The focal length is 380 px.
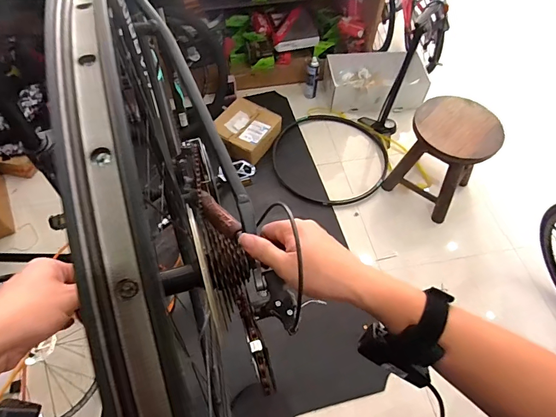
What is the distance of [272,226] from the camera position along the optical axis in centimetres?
41.1

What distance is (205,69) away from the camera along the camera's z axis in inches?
79.74

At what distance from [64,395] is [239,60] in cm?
183.8

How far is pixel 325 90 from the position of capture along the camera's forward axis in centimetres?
224.5

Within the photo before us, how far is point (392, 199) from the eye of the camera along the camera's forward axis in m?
1.834

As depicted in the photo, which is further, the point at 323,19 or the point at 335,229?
the point at 323,19

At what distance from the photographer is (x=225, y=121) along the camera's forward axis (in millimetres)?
1946

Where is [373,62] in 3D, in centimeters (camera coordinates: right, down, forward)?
(55.6, -85.5, 224.1)

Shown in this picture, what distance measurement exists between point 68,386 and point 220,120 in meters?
1.368

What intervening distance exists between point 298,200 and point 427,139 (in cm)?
58.4

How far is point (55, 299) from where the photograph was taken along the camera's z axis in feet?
1.060

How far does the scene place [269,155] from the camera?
194.6 cm

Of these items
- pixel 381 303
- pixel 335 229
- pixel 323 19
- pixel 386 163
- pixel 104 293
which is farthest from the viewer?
pixel 323 19

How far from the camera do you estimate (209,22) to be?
2.296 metres

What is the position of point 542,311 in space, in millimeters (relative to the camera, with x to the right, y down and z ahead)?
(1131, 442, 1677)

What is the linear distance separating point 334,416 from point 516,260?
0.994 meters

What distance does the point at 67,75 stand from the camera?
160 mm

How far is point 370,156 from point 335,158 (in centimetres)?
26.7

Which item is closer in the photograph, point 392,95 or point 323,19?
point 392,95

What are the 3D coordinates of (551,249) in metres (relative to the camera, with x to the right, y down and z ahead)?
(1.077, 0.161, 1.544)

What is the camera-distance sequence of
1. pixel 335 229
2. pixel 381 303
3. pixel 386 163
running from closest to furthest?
pixel 381 303 < pixel 335 229 < pixel 386 163

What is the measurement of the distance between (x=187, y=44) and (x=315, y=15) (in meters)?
0.776

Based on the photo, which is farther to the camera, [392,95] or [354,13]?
[354,13]
